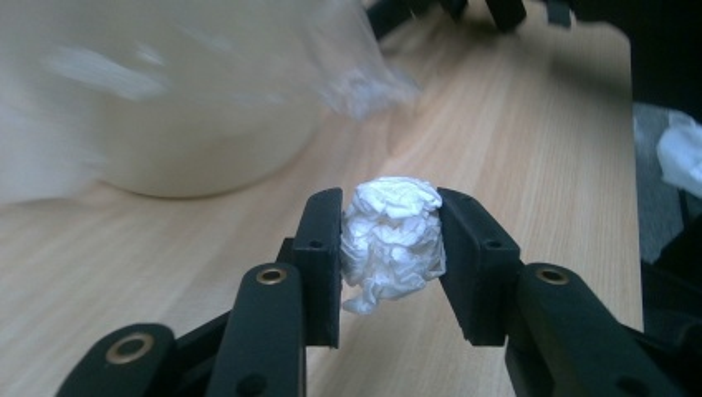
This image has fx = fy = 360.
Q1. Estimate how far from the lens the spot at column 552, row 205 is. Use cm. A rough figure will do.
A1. 19 centimeters

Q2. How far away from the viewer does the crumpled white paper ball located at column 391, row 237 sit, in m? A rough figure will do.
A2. 0.09 meters

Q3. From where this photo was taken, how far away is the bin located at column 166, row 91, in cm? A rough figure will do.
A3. 10 centimeters

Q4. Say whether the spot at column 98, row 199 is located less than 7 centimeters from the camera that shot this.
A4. no

